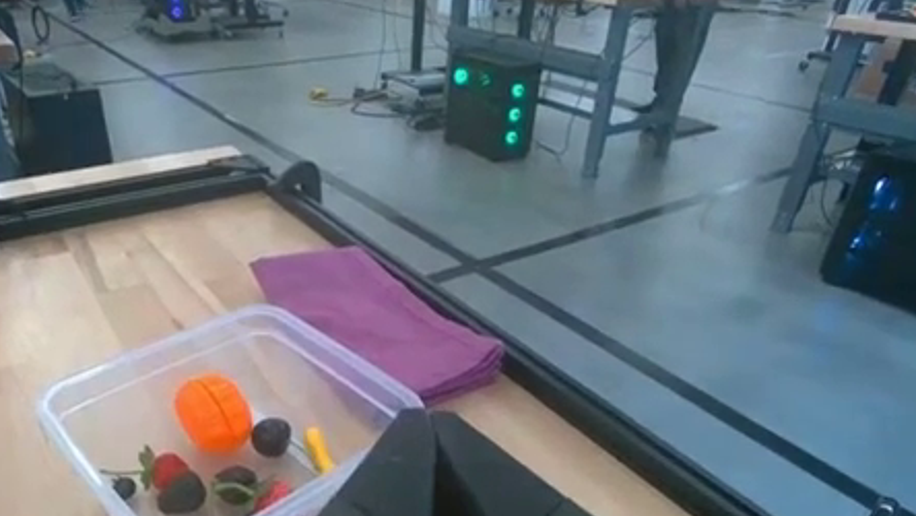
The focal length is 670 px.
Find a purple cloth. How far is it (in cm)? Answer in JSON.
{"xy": [331, 285], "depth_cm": 60.0}
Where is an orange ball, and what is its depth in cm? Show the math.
Position in the image: (211, 403)
Endpoints: (196, 379), (232, 451)
Size in the image = √((232 − 196)² + (451 − 379)²) = 80 px
True size ≈ 5.2 cm
Distance = focal length × true size / size in the image = 670 × 5.2 / 80 = 43.5 cm
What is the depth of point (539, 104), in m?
3.533
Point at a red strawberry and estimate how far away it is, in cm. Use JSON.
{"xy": [166, 465], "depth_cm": 39.8}
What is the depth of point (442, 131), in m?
3.820
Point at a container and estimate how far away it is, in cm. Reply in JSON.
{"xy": [308, 382], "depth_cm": 45.2}
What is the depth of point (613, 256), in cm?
263.3
